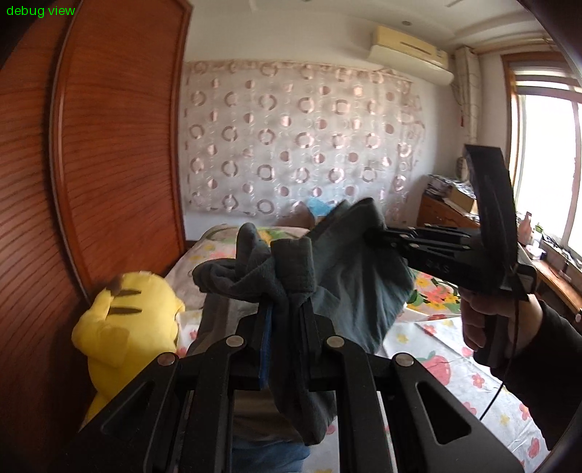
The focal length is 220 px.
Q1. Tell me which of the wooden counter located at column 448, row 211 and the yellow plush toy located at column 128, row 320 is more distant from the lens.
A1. the wooden counter

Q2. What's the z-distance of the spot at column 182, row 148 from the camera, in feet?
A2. ~5.8 ft

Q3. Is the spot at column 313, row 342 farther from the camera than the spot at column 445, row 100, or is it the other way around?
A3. the spot at column 445, row 100

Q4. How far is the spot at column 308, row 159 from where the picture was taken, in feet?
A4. ~6.1 ft

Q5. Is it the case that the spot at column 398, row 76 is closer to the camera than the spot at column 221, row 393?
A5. no

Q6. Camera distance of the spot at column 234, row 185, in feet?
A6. ~6.4 ft

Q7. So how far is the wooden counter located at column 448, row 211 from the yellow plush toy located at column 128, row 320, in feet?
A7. ~7.2 ft

